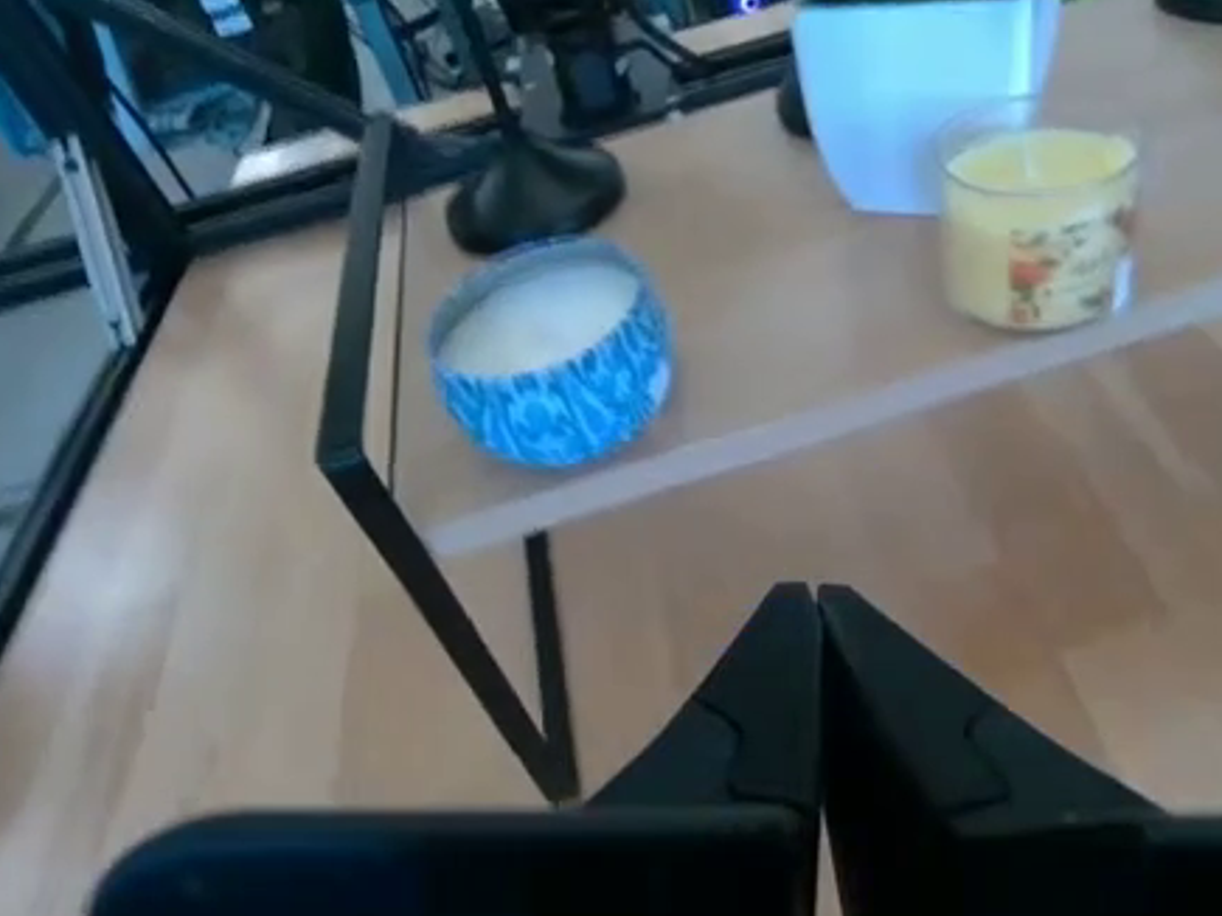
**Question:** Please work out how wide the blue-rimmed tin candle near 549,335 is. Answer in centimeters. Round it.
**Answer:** 6 centimeters

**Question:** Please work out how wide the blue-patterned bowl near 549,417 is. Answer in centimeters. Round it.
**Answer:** 6 centimeters

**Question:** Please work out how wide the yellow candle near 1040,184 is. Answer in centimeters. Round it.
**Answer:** 5 centimeters

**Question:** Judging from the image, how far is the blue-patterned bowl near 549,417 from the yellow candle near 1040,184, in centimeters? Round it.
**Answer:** 13 centimeters

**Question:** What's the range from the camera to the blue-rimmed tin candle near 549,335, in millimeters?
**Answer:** 223 millimeters

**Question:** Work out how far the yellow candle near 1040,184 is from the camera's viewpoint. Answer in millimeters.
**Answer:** 226 millimeters

